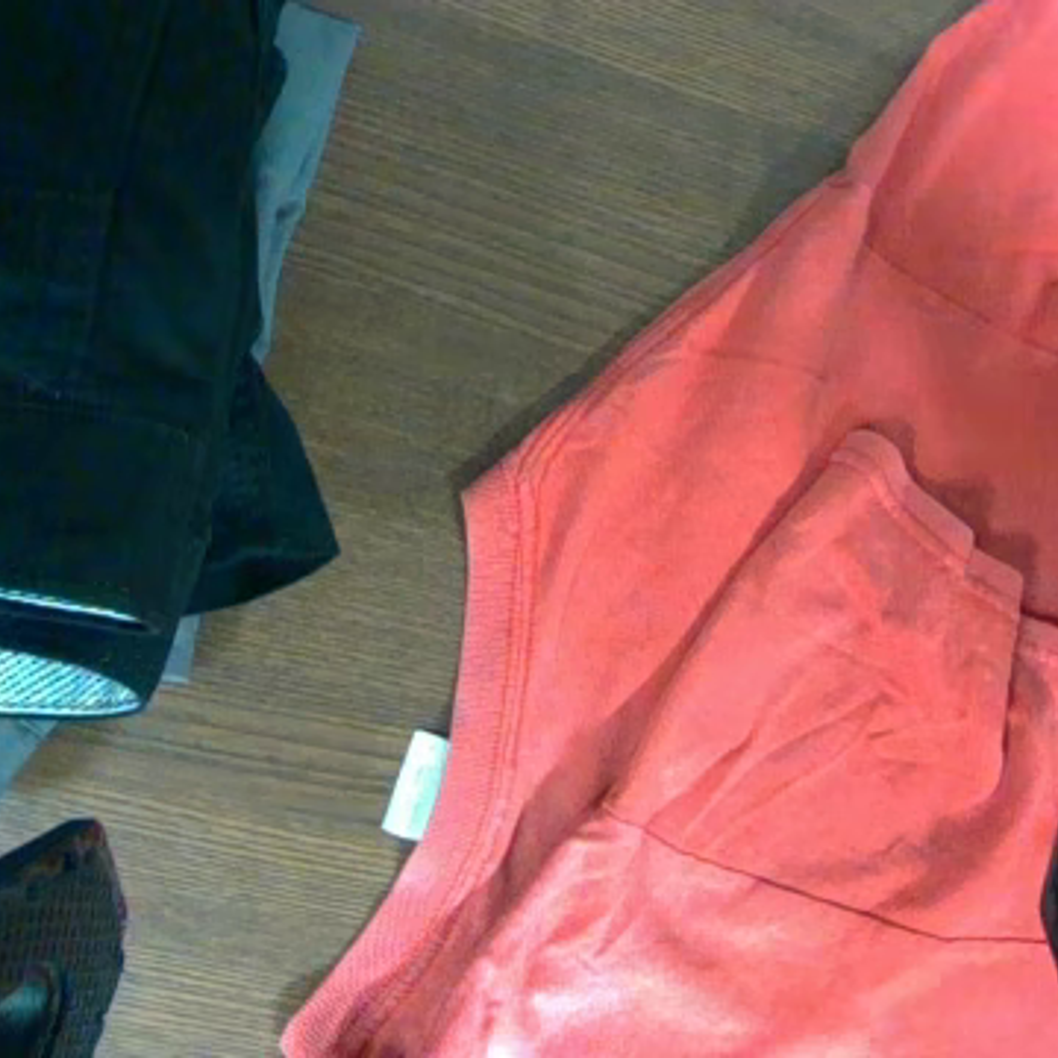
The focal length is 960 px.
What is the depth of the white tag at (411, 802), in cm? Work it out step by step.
Physical size ≈ 3.6 cm
Endpoints: (399, 840), (434, 734)
Size in the image = √((434 − 399)² + (840 − 734)²) = 112 px
Depth = focal length × physical size / size in the image = 960 × 3.6 / 112 = 30.9 cm
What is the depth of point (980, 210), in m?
0.355
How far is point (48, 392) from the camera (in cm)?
18.8
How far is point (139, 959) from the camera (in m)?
0.293
